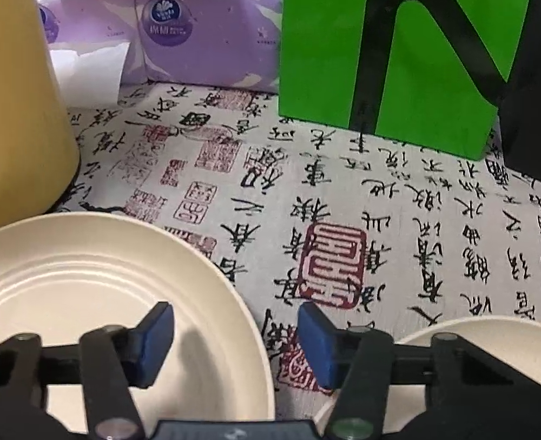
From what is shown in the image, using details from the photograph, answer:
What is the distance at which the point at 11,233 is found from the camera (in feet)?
0.628

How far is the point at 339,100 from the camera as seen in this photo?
30.4cm

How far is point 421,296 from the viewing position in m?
0.212

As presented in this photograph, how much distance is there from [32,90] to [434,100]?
0.910 ft

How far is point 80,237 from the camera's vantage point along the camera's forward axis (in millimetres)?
206

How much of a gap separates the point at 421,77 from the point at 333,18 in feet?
0.254

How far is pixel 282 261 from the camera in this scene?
22.5 centimetres

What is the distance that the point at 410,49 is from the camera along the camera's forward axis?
0.259m

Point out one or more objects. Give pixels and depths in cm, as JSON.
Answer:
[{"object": "plate", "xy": [63, 286], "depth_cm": 20.1}]

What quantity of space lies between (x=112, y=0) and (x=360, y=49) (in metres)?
0.212

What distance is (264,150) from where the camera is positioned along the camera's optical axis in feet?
0.926

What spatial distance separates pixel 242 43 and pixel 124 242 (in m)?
0.202

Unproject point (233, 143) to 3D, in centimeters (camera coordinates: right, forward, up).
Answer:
(-2.6, 28.7, 5.5)

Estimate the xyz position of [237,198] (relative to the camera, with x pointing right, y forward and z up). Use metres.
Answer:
(-0.021, 0.258, 0.014)

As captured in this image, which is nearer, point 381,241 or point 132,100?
point 381,241

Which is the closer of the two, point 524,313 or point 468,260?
point 524,313

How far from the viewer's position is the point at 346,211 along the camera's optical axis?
0.829 ft

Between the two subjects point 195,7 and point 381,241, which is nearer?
point 381,241
